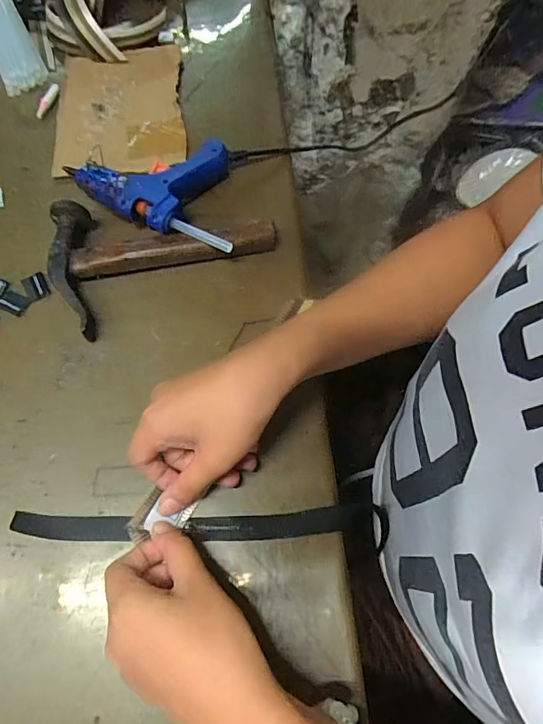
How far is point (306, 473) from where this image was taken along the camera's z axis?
12.00 inches

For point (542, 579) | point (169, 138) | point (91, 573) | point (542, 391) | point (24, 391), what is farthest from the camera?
point (169, 138)

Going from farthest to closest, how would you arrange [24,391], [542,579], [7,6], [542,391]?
1. [7,6]
2. [24,391]
3. [542,391]
4. [542,579]

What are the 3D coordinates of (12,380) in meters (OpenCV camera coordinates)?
(-0.202, 0.015, 0.323)

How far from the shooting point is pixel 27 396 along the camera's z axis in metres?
0.319

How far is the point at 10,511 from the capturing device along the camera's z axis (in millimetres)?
281

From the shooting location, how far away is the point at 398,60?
1.600ft

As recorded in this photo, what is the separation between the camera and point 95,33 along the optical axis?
45.6 cm

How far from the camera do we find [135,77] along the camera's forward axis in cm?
46.4

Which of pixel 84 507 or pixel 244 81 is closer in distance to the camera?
pixel 84 507

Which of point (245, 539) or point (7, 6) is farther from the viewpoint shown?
point (7, 6)

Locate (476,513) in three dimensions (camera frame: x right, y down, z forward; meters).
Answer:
(0.094, 0.071, 0.210)

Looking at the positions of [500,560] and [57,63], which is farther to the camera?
[57,63]

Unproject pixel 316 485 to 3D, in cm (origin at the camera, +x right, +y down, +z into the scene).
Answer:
(3.0, 8.6, 30.2)

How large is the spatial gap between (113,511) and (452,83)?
21.55 inches

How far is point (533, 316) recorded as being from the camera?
203 mm

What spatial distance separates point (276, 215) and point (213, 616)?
317mm

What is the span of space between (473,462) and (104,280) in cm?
30.2

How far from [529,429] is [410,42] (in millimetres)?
437

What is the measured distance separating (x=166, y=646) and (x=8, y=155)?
18.08 inches

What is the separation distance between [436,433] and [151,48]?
19.65 inches

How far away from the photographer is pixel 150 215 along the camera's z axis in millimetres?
362

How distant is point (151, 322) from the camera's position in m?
0.350
